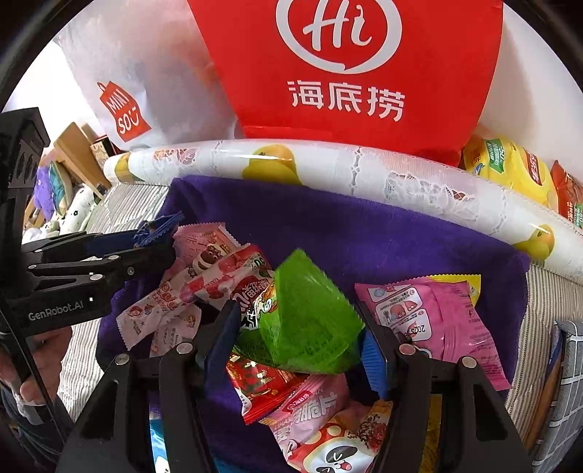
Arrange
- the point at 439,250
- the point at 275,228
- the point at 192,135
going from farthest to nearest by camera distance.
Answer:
the point at 192,135 > the point at 275,228 > the point at 439,250

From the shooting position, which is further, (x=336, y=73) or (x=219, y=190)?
(x=219, y=190)

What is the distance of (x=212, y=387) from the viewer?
65 mm

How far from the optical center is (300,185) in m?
0.170

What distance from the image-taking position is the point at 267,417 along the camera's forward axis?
0.390 feet

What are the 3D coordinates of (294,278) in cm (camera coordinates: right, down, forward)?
(-0.1, 1.2, 8.6)

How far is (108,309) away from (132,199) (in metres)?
0.272

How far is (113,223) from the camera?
258 mm

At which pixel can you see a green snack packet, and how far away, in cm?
[309, 316], 8.4 cm

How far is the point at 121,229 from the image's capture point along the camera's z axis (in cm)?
24.7

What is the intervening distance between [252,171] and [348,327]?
0.462ft

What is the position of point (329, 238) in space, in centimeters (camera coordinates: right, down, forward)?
(2.7, -0.7, 18.0)

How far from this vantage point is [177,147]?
197 mm

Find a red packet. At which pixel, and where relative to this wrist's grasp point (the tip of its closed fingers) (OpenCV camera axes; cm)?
(262, 382), offset (-2.2, 4.9, -0.8)

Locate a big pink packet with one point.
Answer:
(430, 316)

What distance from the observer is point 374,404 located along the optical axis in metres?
0.094

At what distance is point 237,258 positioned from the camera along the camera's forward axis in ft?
0.539

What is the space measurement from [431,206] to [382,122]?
7.6 centimetres

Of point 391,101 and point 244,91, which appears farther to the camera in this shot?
point 244,91

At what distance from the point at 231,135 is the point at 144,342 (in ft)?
0.803
